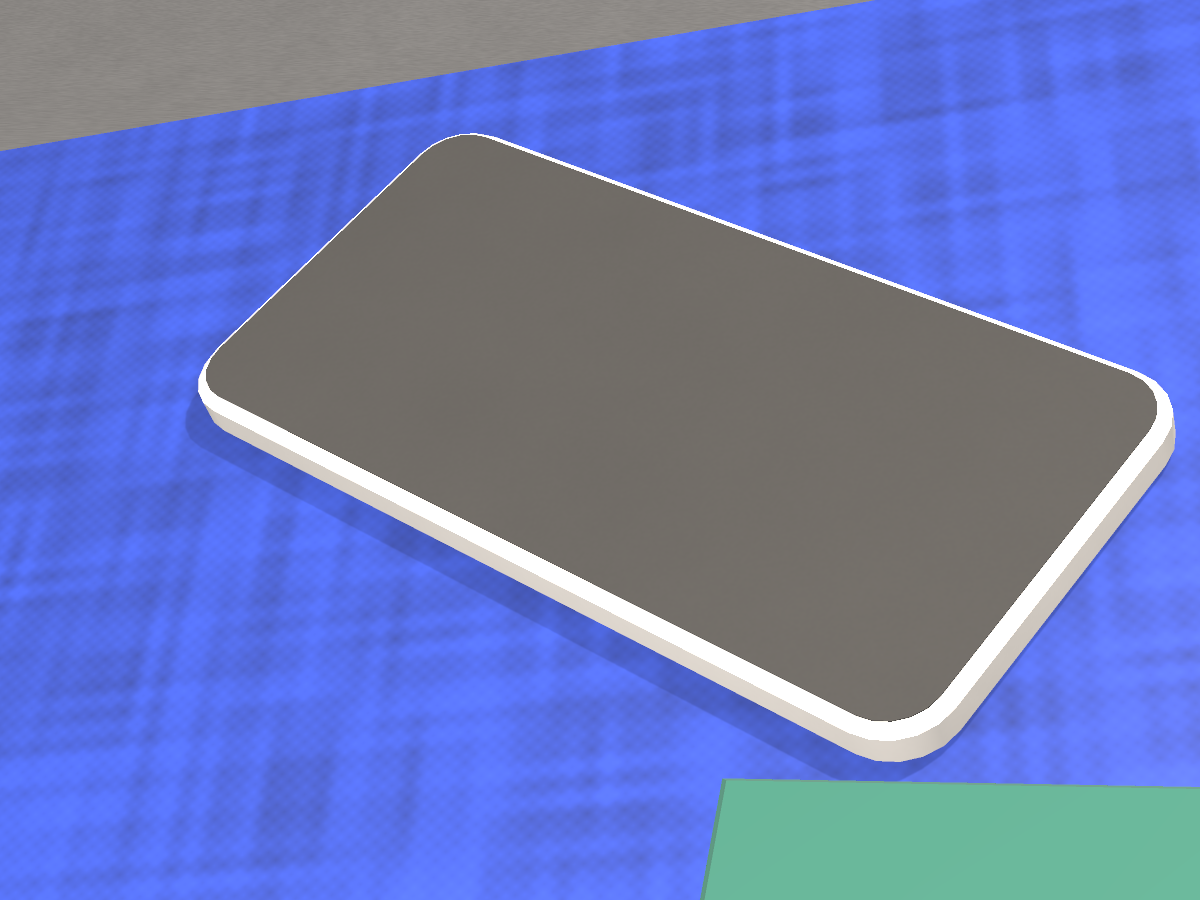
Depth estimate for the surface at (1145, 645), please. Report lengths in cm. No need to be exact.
32
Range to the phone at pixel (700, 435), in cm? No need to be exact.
36
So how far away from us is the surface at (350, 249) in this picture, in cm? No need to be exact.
41
